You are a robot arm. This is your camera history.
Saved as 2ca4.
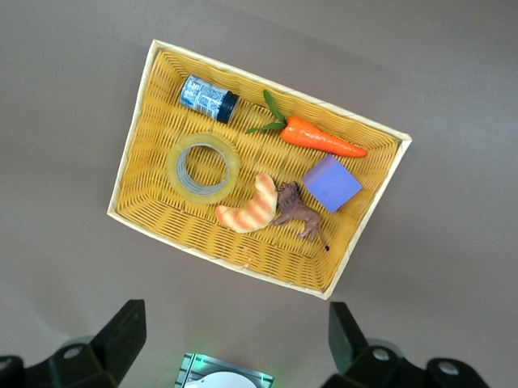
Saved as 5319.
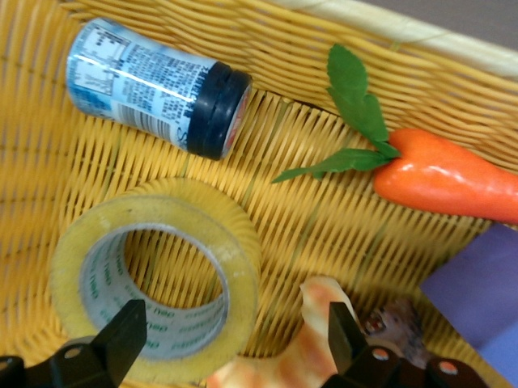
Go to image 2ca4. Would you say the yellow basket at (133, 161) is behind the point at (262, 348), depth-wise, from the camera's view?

no

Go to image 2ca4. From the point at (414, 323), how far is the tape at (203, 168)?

Roughly 49.6 cm in a straight line.

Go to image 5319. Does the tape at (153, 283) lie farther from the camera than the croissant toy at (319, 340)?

yes

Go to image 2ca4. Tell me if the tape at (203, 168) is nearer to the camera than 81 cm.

yes

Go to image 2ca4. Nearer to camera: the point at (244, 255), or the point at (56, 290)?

The nearer one is the point at (244, 255).

